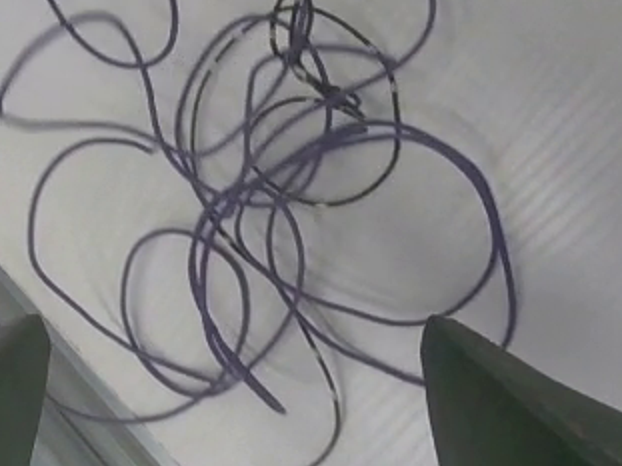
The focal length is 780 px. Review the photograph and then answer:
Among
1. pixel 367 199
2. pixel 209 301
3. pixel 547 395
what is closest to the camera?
pixel 547 395

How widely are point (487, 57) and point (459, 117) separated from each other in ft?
0.06

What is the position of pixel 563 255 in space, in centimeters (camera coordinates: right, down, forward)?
(6.8, 0.6, 21.8)

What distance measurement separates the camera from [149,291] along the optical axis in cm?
26.5

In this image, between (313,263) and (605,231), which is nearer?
(605,231)

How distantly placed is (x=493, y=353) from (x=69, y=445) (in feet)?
0.67

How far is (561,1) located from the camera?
21.7 centimetres

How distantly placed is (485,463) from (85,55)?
0.693ft

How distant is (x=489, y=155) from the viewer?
0.735ft

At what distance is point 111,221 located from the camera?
0.27m

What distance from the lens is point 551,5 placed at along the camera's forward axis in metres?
0.22

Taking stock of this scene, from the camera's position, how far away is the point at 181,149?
25.9 centimetres

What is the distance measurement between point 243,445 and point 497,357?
14.8 centimetres

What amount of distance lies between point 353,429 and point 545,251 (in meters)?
0.08

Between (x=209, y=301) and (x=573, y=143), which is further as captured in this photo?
(x=209, y=301)

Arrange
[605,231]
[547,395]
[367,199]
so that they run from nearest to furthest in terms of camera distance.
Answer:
[547,395]
[605,231]
[367,199]

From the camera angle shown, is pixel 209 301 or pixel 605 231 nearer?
pixel 605 231

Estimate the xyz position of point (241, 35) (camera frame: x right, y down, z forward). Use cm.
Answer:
(-2.3, -6.3, 25.0)

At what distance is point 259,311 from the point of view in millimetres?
250

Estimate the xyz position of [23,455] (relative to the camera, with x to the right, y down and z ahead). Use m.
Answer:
(-0.050, 0.039, 0.131)

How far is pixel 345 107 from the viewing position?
0.783ft

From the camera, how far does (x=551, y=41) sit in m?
0.22

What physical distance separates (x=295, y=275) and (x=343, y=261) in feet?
0.05
